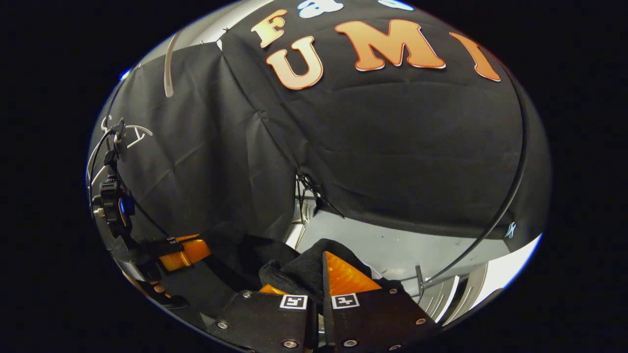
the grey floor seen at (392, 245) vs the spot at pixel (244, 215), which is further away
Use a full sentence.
Ranking the grey floor seen at (392, 245) and the spot at pixel (244, 215) by depth, the farther comes out as the spot at pixel (244, 215).
